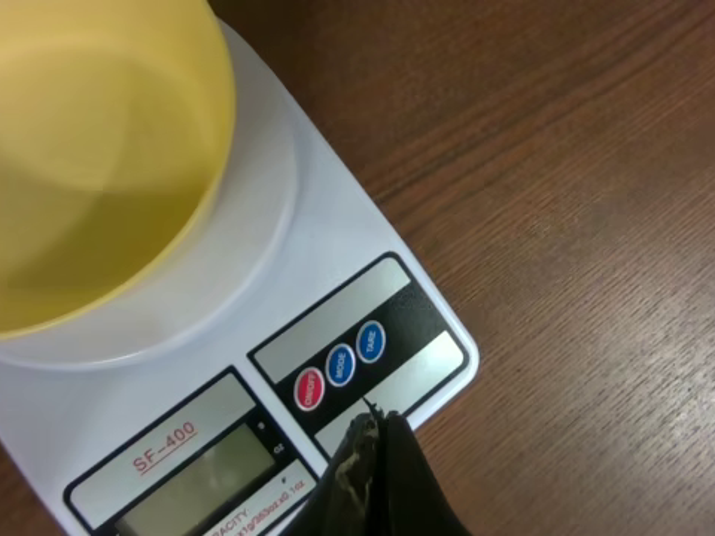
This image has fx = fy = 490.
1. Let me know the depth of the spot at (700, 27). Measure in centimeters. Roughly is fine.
25 cm
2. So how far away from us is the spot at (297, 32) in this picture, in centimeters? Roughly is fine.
23 cm
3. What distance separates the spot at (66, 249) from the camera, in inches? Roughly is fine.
6 in
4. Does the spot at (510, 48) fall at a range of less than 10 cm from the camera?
no
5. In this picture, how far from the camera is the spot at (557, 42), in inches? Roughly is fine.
10 in
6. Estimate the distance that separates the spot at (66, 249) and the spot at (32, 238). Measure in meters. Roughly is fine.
0.01 m
